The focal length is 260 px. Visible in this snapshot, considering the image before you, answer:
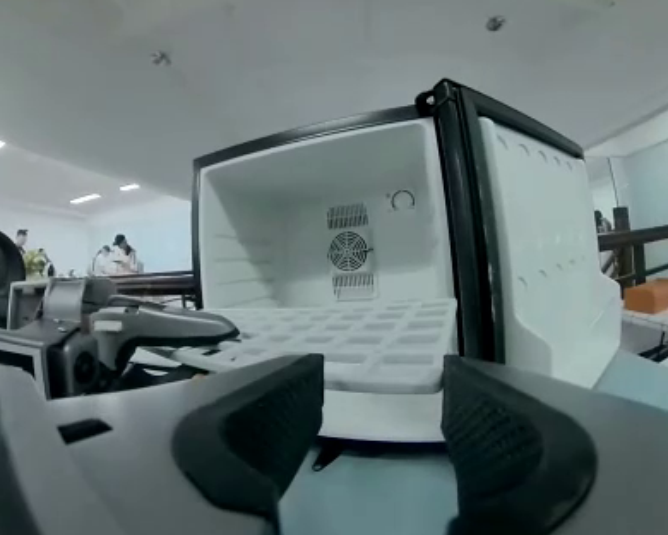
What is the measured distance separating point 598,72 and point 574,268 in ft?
12.485

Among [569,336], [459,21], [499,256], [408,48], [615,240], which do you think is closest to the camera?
[499,256]

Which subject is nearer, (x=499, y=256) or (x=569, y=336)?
(x=499, y=256)

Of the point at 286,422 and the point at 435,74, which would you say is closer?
the point at 286,422

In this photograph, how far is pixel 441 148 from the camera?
263 millimetres

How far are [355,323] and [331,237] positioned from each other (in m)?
0.364

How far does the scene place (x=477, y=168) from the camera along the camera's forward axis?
0.709ft

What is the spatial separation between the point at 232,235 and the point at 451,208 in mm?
365

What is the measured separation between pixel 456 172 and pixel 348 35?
3079mm

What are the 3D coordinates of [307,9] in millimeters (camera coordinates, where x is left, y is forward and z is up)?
(381, 1858, 2499)

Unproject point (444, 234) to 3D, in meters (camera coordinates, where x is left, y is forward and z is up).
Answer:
(-0.124, 0.273, 0.036)

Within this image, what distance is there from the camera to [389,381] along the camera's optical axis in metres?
0.119

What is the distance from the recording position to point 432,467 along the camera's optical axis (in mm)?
291

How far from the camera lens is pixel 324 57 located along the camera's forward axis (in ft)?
8.171

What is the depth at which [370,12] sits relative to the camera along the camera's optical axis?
1.870 m

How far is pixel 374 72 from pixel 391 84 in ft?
0.975

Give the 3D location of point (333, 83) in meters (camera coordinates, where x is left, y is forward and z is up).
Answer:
(0.087, 2.872, 2.357)

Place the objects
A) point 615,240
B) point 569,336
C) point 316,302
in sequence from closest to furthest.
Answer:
point 569,336
point 316,302
point 615,240

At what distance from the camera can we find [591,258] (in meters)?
0.310

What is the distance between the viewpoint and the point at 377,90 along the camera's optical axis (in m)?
2.918

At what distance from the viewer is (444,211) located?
27.2 centimetres

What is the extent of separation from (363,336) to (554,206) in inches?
13.12

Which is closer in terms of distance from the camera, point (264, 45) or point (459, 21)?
point (459, 21)
